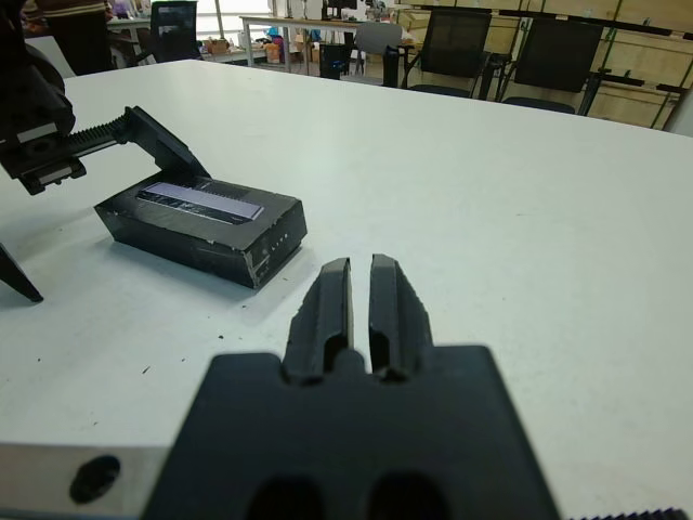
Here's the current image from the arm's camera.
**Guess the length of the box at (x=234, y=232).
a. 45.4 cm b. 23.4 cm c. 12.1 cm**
c

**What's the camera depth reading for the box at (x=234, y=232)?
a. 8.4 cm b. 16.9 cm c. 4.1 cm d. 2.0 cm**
b

